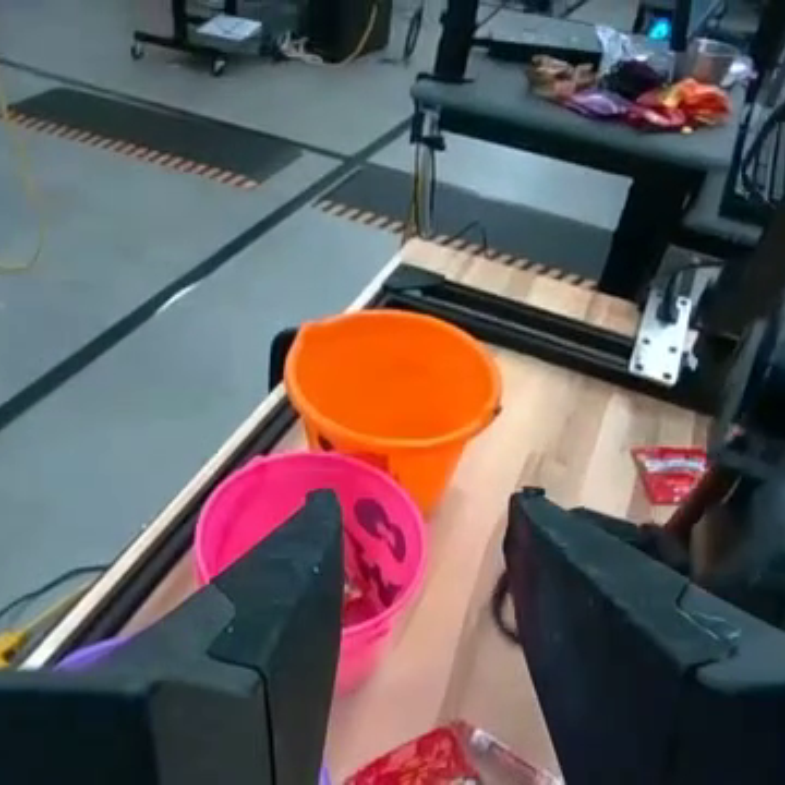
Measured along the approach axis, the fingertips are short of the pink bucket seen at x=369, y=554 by 35.7 cm.
